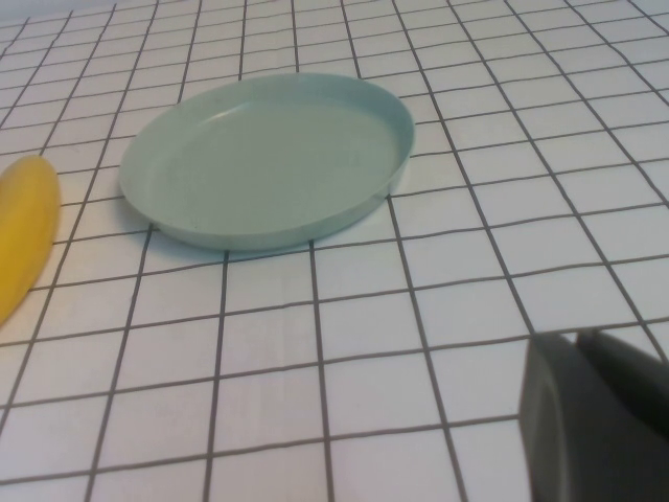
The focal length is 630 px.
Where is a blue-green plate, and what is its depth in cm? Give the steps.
Position in the image: (267, 157)
Edges: (126, 199), (414, 127)
Span in pixels = √((414 - 126)² + (199 - 127)²) = 297 px
True span ≈ 18.3 cm
Depth = focal length × true span / span in pixels = 630 × 18.3 / 297 = 38.8 cm
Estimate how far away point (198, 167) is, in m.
0.423
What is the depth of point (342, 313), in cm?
31.6
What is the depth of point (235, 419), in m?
0.276
